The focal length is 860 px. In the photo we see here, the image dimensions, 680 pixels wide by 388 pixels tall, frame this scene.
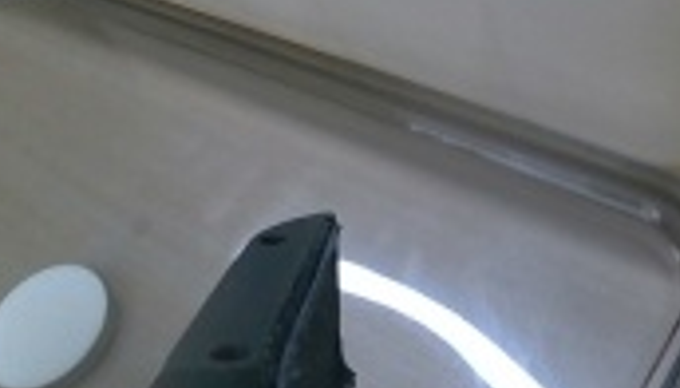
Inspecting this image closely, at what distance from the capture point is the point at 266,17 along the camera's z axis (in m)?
0.258

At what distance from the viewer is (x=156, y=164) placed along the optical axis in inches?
10.08

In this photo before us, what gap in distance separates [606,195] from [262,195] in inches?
3.58

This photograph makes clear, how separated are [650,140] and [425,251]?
59mm

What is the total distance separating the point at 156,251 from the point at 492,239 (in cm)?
9.1

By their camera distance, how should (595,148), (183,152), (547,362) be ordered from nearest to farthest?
(547,362) < (595,148) < (183,152)

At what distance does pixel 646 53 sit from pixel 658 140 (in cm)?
3.0

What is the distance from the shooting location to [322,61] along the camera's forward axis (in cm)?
25.2

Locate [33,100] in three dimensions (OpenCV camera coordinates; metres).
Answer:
(-0.097, -0.030, 0.293)

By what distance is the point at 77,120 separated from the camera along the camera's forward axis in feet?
0.915

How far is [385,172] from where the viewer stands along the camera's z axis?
0.737 feet

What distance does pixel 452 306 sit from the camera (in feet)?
0.640

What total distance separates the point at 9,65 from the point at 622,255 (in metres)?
0.220

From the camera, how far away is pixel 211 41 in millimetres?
278

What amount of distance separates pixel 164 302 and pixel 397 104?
0.080m

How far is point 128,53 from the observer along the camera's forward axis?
0.953 feet

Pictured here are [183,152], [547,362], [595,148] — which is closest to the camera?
[547,362]

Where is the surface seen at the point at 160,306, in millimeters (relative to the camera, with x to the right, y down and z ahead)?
(-45, 29, 225)

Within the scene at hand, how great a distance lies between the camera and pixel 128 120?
271 mm

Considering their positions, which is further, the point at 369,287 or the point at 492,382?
the point at 369,287

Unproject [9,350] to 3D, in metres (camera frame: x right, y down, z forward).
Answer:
(-0.081, 0.039, 0.225)

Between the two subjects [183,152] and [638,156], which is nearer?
[638,156]
